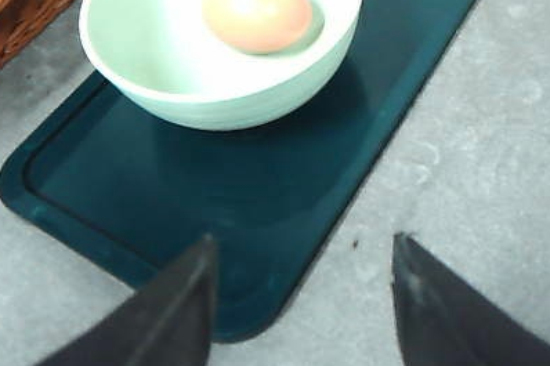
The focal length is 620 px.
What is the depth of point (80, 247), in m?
0.28
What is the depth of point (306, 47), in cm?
33.1
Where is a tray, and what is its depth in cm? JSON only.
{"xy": [126, 184], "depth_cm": 30.7}
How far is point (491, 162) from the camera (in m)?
0.29
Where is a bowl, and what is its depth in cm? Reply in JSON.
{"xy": [147, 37], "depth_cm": 32.8}
